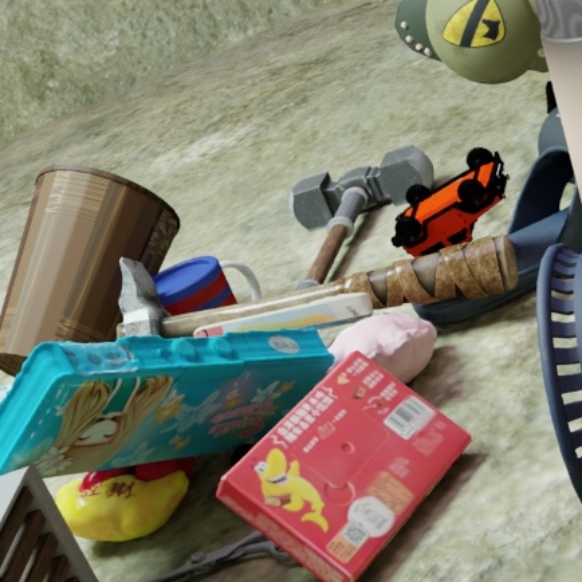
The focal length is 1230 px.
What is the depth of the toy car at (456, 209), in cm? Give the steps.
Edge pixels: (391, 243), (506, 173)
Real span ≈ 9.9 cm
Span in the image = √((506 - 391)² + (243 - 173)²) = 135 px
Distance from the camera = focal length × real span / span in the image = 1230 × 9.9 / 135 = 90.2 cm
